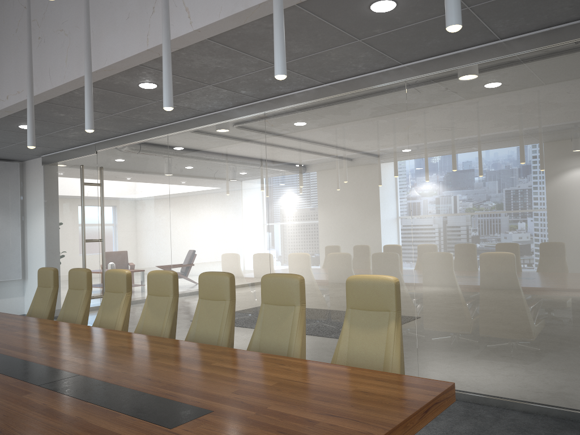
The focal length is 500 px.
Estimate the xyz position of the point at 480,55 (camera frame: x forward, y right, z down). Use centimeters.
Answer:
(490, 185, -158)

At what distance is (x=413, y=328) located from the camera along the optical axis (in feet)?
17.6

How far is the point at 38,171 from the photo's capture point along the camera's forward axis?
34.4 feet

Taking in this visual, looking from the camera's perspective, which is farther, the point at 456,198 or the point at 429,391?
the point at 456,198

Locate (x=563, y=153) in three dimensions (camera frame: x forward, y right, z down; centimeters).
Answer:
(448, 244, -57)

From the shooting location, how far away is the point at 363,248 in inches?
225

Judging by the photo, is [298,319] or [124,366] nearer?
[124,366]

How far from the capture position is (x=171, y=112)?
7082mm

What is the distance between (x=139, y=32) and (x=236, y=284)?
3530 mm

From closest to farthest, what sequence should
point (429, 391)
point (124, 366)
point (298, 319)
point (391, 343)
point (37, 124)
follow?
point (429, 391) < point (124, 366) < point (391, 343) < point (298, 319) < point (37, 124)

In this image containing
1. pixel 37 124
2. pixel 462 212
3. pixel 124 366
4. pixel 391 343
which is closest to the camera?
pixel 124 366

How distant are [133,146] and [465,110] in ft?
18.1

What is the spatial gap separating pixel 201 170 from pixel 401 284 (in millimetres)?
3484

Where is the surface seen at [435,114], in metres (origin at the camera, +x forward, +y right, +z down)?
(5.20, 1.51, -1.07)

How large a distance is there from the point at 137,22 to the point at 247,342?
4188 mm

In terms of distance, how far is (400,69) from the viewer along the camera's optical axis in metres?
5.42

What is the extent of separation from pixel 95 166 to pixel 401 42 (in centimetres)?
637

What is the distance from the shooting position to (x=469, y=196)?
499 centimetres

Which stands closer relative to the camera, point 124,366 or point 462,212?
point 124,366

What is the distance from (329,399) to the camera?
2546 mm

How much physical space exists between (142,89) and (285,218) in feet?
7.63

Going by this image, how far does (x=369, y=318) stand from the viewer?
12.2 feet

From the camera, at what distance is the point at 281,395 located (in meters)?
2.63
